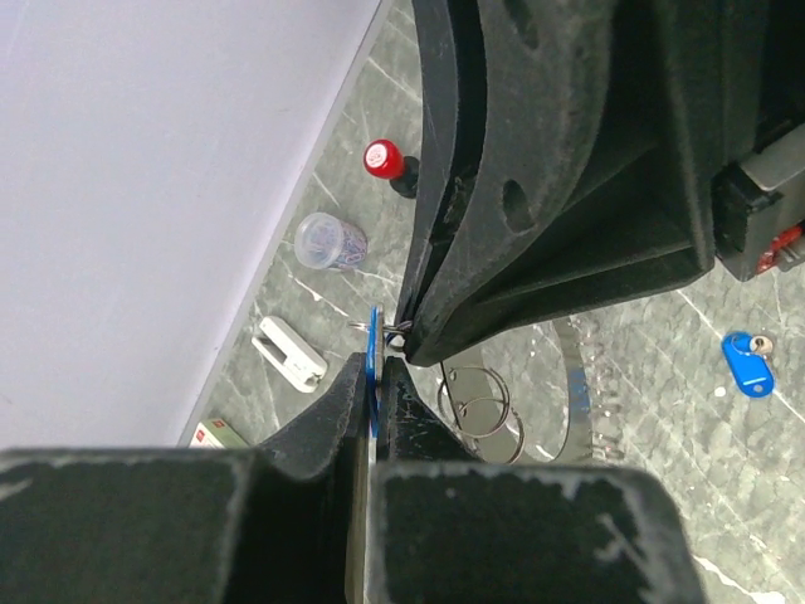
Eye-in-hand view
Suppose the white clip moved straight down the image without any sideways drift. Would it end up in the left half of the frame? yes
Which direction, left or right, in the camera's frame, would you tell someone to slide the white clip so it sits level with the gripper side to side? right
